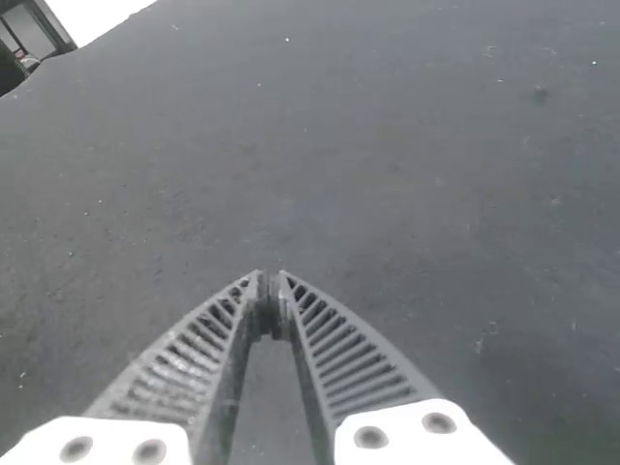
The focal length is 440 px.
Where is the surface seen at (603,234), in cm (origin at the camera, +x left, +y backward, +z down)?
(-12.0, -18.6, 0.1)

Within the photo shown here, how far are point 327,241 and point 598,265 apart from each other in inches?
4.62

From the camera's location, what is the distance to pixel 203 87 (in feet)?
1.06

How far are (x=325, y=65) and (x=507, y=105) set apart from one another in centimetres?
12.5

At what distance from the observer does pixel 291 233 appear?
0.23 m

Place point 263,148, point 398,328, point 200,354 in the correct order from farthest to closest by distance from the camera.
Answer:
point 263,148
point 398,328
point 200,354

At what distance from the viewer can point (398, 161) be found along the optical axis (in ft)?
0.78

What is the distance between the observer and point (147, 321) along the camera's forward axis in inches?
8.67

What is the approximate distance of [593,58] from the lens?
0.24 m

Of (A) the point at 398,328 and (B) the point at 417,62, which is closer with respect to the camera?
(A) the point at 398,328

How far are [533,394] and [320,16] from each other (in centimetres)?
29.5

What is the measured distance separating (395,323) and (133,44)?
1.130 feet

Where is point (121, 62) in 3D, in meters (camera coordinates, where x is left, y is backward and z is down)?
(0.167, -0.372, -0.144)

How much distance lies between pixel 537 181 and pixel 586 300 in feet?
0.20

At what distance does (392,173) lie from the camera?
0.23m

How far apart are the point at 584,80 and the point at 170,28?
0.32 m

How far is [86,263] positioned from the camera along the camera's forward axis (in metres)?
0.25

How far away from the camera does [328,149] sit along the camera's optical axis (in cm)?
25.6

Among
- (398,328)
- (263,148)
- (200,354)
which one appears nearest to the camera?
(200,354)

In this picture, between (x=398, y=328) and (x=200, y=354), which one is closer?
(x=200, y=354)

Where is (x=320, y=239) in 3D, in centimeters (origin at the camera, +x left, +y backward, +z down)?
(0.0, -22.2, 0.4)

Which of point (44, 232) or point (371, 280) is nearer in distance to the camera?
point (371, 280)

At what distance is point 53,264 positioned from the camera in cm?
25.9
